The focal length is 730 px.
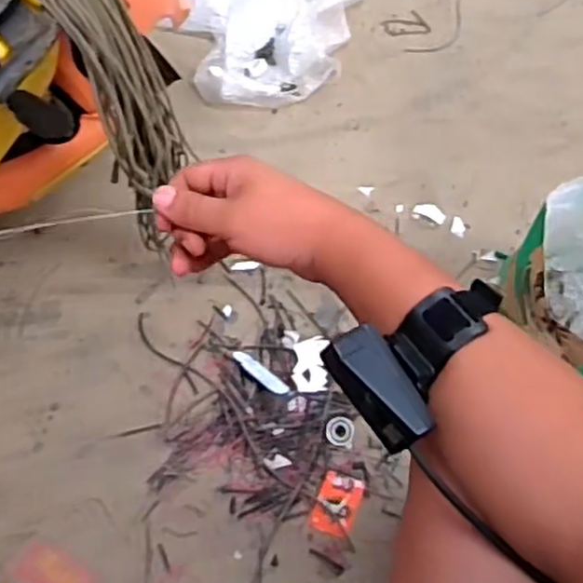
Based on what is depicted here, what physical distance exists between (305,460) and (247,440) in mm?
79

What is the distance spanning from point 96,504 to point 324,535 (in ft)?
0.910

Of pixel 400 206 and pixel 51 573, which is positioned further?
pixel 400 206

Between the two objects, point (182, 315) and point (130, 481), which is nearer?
point (130, 481)

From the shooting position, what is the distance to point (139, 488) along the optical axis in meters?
0.940

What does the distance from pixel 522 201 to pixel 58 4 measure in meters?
0.775

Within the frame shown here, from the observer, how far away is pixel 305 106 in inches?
48.52

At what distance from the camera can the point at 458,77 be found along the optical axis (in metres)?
1.228

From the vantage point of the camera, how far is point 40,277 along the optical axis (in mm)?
1083

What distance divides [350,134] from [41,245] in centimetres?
52.2

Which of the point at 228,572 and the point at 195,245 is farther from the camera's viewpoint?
the point at 228,572

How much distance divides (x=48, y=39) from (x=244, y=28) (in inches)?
29.04

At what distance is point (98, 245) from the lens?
3.617 ft

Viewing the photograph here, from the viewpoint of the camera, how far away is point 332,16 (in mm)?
1305

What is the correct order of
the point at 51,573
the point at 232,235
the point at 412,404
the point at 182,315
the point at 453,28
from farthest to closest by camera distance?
the point at 453,28, the point at 182,315, the point at 51,573, the point at 232,235, the point at 412,404

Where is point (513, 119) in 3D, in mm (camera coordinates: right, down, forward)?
(384, -297, 1232)

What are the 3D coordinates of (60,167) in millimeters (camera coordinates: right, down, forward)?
(-303, -164, 955)

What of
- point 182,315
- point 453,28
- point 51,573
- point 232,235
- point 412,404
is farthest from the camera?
point 453,28

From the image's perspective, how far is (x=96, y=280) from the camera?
1087 mm

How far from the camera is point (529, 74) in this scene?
1284 mm

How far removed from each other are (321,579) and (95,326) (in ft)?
1.459

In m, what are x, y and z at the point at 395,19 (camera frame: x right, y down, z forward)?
(0.195, -0.512, 1.325)

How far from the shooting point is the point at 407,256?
445 millimetres
